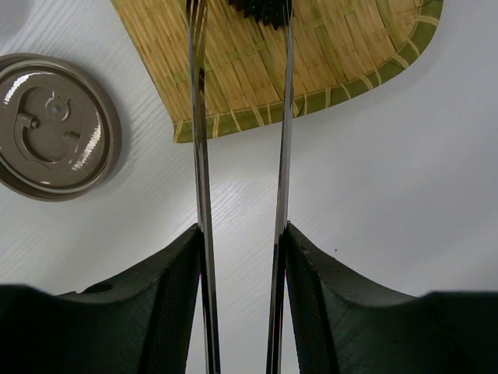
| L/R of the beige lid w.r.t. gripper | left |
| side offset from the gripper to the yellow woven tray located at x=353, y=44 | 8.1 centimeters right |
| end effector to the yellow woven tray axial | 14.3 centimeters |
